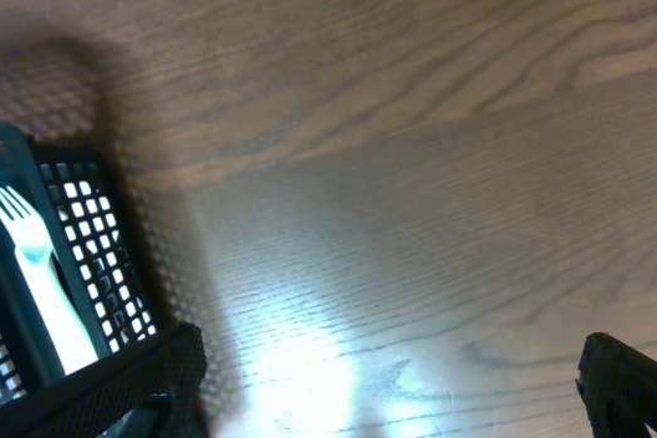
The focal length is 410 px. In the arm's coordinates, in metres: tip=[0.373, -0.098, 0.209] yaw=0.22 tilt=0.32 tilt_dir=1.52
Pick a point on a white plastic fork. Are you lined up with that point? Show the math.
White plastic fork: pixel (20, 218)
Spot straight below the gripper: (364, 221)
Offset right in the picture ≈ -0.240 m
Offset up in the picture ≈ 0.007 m
Picture right, in the arm's axes = (cos(yaw), sin(yaw)) = (cos(0.22), sin(0.22)) = (0.976, 0.218)
Picture up, in the arm's axes = (-sin(yaw), cos(yaw)) = (-0.218, 0.976)
Move = offset right × picture right + offset up × picture up = -0.240 × (0.976, 0.218) + 0.007 × (-0.218, 0.976) = (-0.236, -0.045) m
New position = tip + move = (0.373, -0.098) + (-0.236, -0.045) = (0.137, -0.143) m
Length of the move = √((-0.236)² + (-0.045)²) = 0.240 m
Lined up (within 0.02 m)? 0.240 ≥ 0.02, so no
